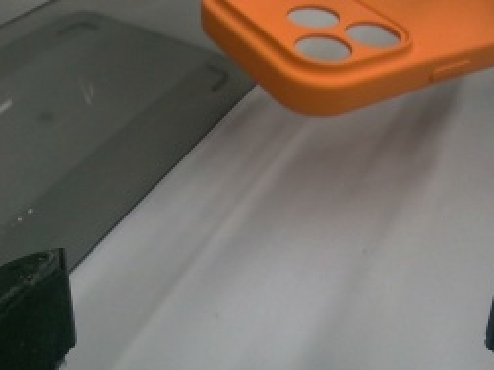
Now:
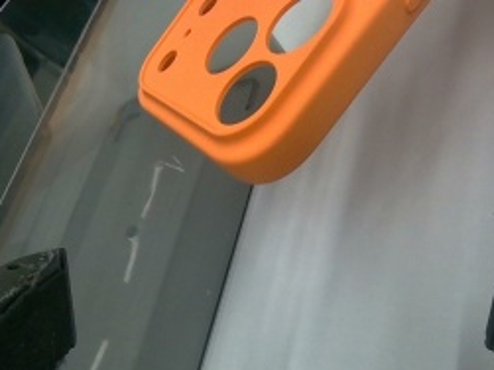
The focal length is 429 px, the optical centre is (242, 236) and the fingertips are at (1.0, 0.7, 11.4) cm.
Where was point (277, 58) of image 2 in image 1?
[353, 43]
